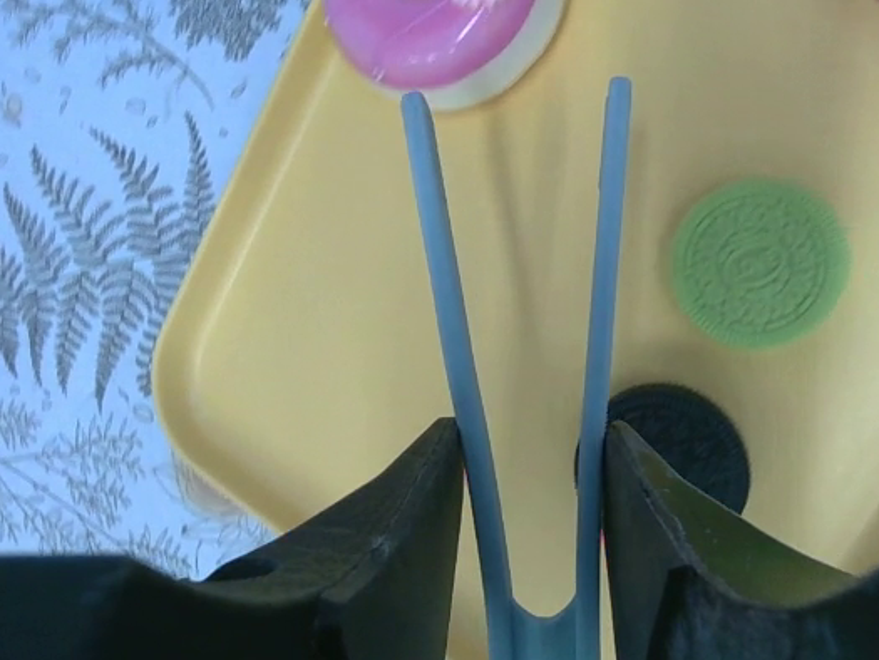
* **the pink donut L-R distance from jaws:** Left 2.6 centimeters.
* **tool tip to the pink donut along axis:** 9.8 centimeters.
